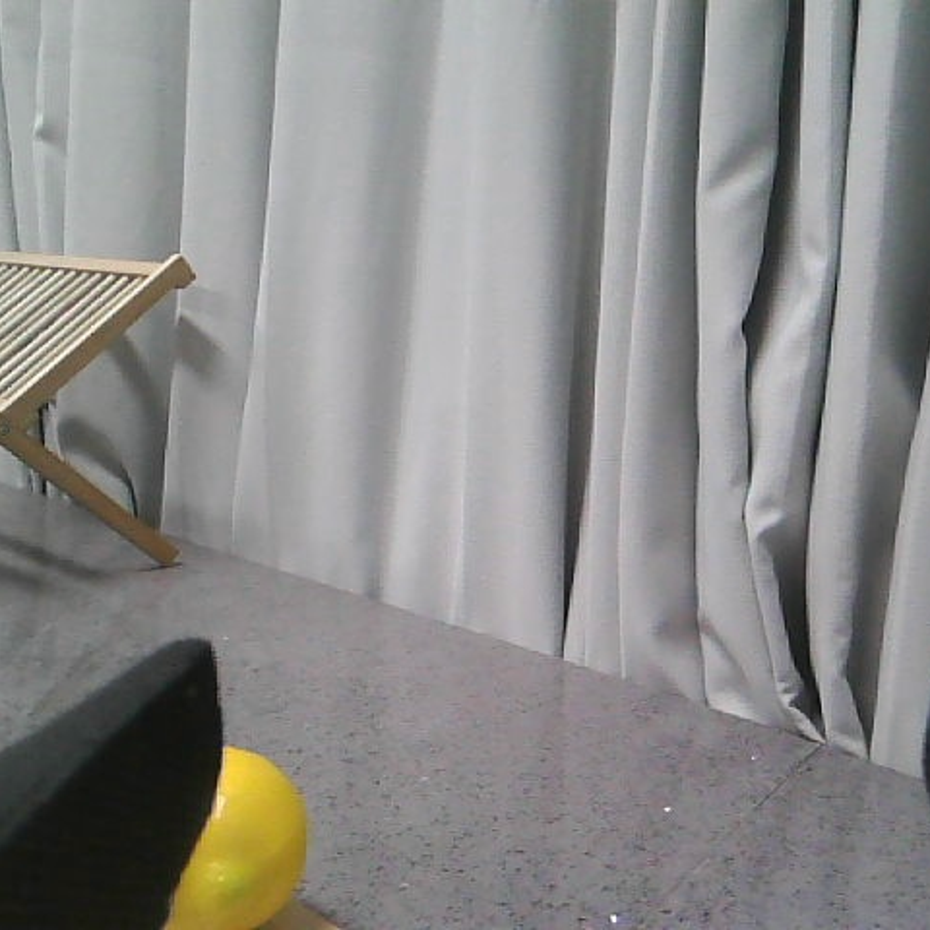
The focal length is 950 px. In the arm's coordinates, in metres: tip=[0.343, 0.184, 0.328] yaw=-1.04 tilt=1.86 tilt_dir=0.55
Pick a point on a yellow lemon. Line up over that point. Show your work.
Yellow lemon: at (247, 863)
Spot straight below the gripper: below the picture
Error right in the picture ≈ -0.109 m
Error up in the picture ≈ 0.188 m
Picture right, in the arm's axes = (cos(yaw), sin(yaw)) = (cos(-1.04), sin(-1.04)) = (0.506, -0.862)
Picture up, in the arm's axes = (-sin(yaw), cos(yaw)) = (0.862, 0.506)
Move = error right × picture right + error up × picture up = -0.109 × (0.506, -0.862) + 0.188 × (0.862, 0.506) = (0.107, 0.189) m
Goal = tip + move = (0.343, 0.184) + (0.107, 0.189) = (0.450, 0.373) m
Distance to move = √(0.107² + 0.189²) = 0.217 m
Lined up before moving (within 0.02 m)? 0.217 ≥ 0.02, so no
